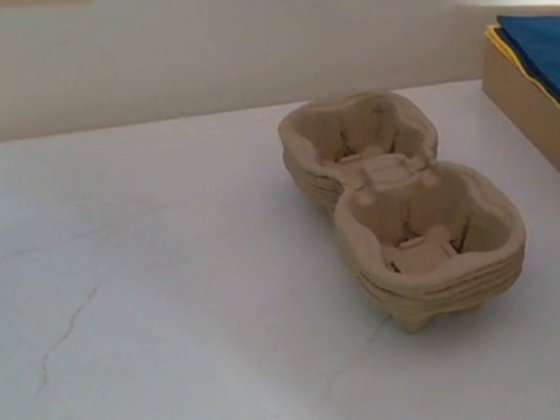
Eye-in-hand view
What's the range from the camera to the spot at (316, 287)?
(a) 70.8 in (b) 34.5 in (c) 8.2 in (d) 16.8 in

d

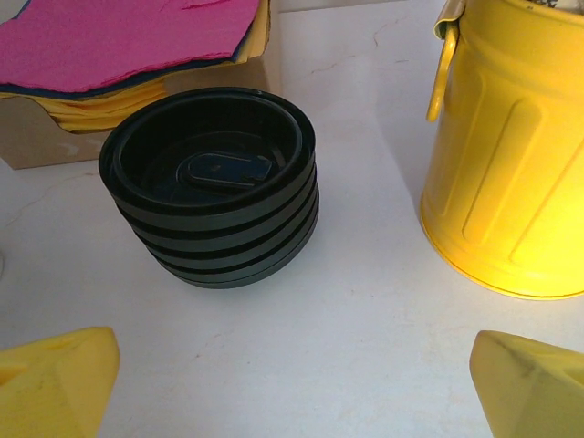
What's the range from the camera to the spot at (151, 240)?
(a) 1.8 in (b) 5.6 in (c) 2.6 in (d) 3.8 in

b

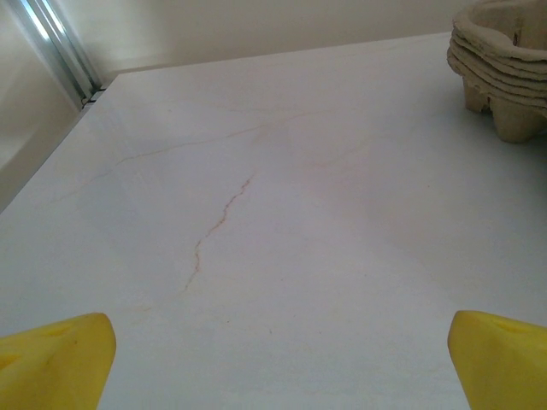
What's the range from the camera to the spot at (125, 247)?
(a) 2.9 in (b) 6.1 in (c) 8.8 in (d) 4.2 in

c

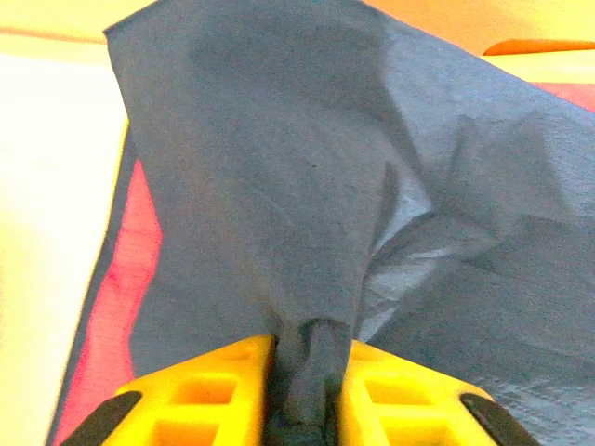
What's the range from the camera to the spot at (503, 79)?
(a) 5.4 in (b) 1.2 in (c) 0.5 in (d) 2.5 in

a

